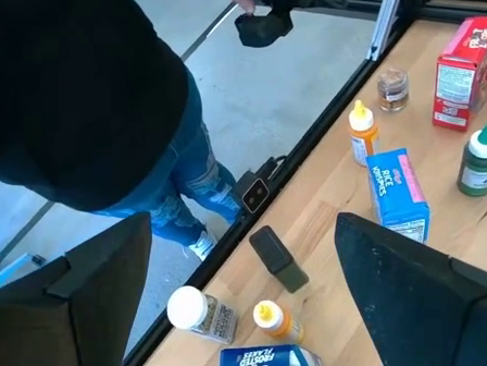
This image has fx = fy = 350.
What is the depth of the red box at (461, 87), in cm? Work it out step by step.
True span ≈ 13.7 cm
Opposite edges: (453, 129), (476, 17)
Apparent span = √((476 − 453)² + (129 − 17)²) = 114 px
Depth = focal length × true span ÷ apparent span = 350 × 13.7 ÷ 114 = 42.1 cm
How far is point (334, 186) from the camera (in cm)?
50.8
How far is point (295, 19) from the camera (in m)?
2.135
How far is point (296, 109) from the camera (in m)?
1.748
